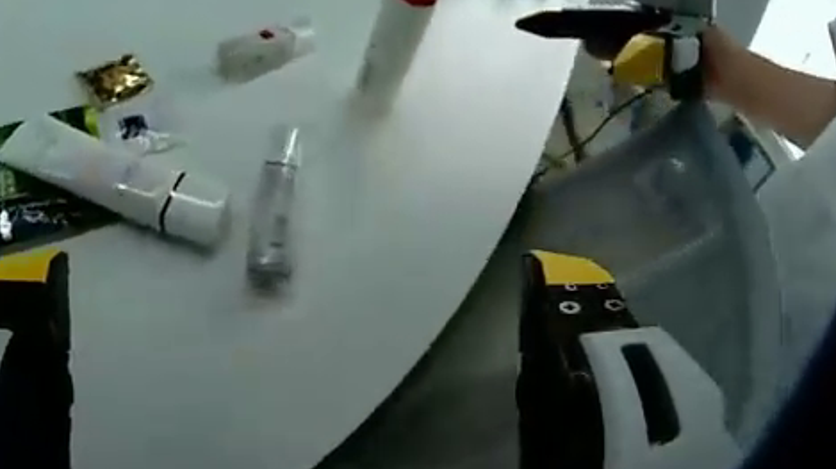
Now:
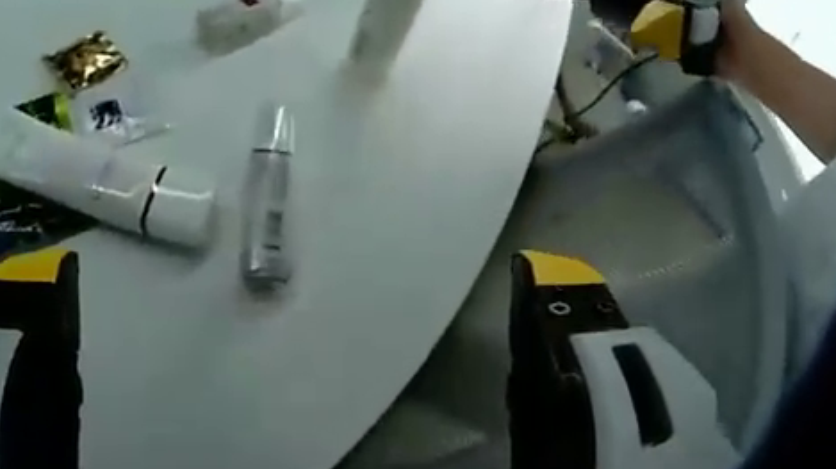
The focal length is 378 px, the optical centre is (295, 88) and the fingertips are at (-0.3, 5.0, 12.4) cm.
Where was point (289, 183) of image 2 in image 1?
[296, 193]
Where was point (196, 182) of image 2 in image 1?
[211, 189]
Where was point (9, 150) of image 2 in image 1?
[41, 150]
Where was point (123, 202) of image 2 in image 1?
[145, 200]
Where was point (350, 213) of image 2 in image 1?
[352, 224]
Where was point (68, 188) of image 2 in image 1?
[94, 185]
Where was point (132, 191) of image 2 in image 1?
[153, 192]
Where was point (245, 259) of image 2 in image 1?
[252, 257]
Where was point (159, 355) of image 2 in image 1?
[166, 340]
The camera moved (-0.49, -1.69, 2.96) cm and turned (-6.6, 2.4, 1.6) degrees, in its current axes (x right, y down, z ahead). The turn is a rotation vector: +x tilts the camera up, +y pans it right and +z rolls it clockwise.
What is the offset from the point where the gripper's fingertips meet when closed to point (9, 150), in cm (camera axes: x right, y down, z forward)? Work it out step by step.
Match in image 1: (41, 150)
Lens distortion: significant, but it mostly cancels in the depth
With the camera's turn undone = (41, 150) rotated by (6.6, -2.4, -1.6) degrees = (22, 114)
Disparity in y = 114 - 150 = -36 px
Pixels from centre = 114 - 88 = 26 px
Depth = (focal length · move down - pixels from centre · move ahead) / disparity = (378 · (-1.69) - 26 · 2.96) / (-36) = (-638.82 - 76.96) / (-36) = -715.78 / (-36) = 19.9 cm
Right of the camera ≈ -19.4 cm
Down from the camera ≈ 4.2 cm
From the fingertips = (right, down, depth) - fingertips = (-19.4, 4.2, 19.9) - (-0.3, 5.0, 12.4) = (-19.1, -0.8, 7.5) cm
Between the fingers? no
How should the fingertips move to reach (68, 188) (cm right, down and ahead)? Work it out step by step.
Match in image 1: (94, 185)
Lens distortion: significant, but it mostly cancels in the depth
With the camera's turn undone = (94, 185) rotated by (6.6, -2.4, -1.6) degrees = (80, 147)
Disparity in y = 147 - 188 = -41 px
Pixels from centre = 147 - 88 = 59 px
Depth = (focal length · move down - pixels from centre · move ahead) / disparity = (378 · (-1.69) - 59 · 2.96) / (-41) = (-638.82 - 174.64) / (-41) = -813.46 / (-41) = 19.8 cm
Right of the camera ≈ -14.1 cm
Down from the camera ≈ 6.2 cm
From the fingertips = (right, down, depth) - fingertips = (-14.1, 6.2, 19.8) - (-0.3, 5.0, 12.4) = (-13.8, 1.2, 7.4) cm
Between the fingers? no
